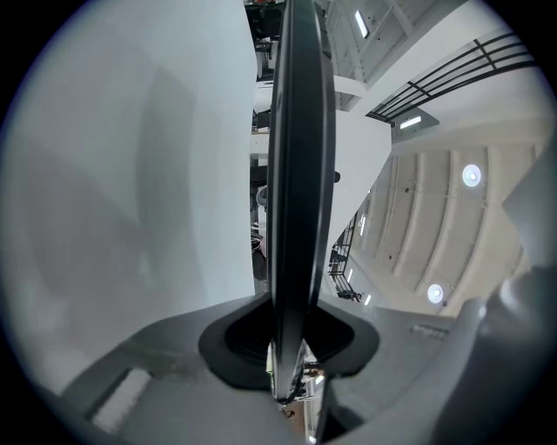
The z-distance from the camera to the point at (375, 122) is 2.39 meters.
The z-distance from the camera to the point at (369, 229) is 6.47 meters.
The z-distance from the camera to the point at (343, 182) is 2.94 meters.
The z-distance from the camera to the point at (396, 156) is 4.27 meters.
The z-distance from the camera to the point at (358, 144) is 2.61 meters.
The z-distance from the camera to the point at (404, 215) is 4.29 meters.
